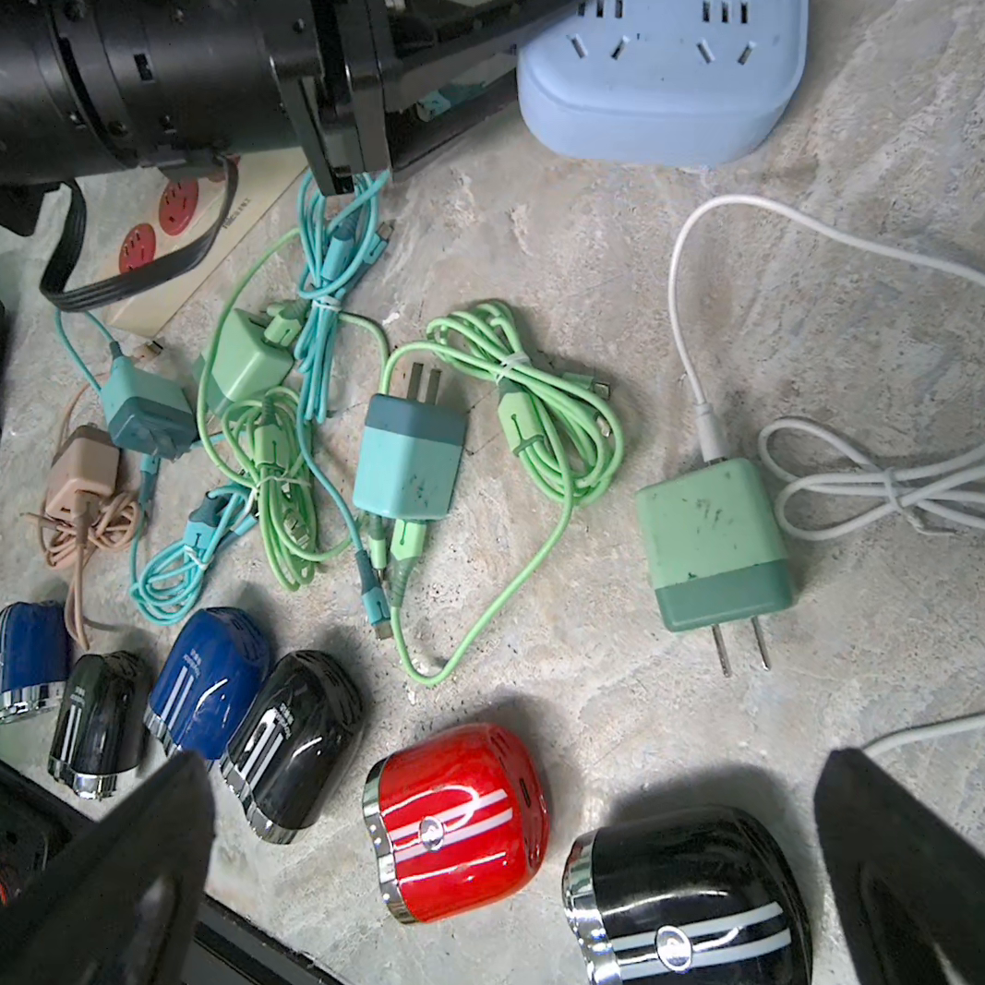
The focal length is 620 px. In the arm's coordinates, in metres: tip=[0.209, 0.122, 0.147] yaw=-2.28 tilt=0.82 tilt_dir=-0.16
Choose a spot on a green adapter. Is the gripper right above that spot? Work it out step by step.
Green adapter: at (718, 560)
Going straight down, the gripper lands at: (708, 669)
Gap right in the picture ≈ 0.011 m
Gap up in the picture ≈ 0.035 m
Picture right, in the arm's axes = (cos(yaw), sin(yaw)) = (cos(-2.28), sin(-2.28)) = (-0.651, -0.759)
Picture up, in the arm's axes = (-sin(yaw), cos(yaw)) = (0.759, -0.651)
Move = gap right · picture right + gap up · picture up = 0.011 · (-0.651, -0.759) + 0.035 · (0.759, -0.651) = (0.019, -0.031) m
Goal = tip + move = (0.209, 0.122) + (0.019, -0.031) = (0.228, 0.091) m
Distance to move = √(0.019² + (-0.031)²) = 0.036 m
Lined up (within 0.02 m)? 0.036 ≥ 0.02, so no
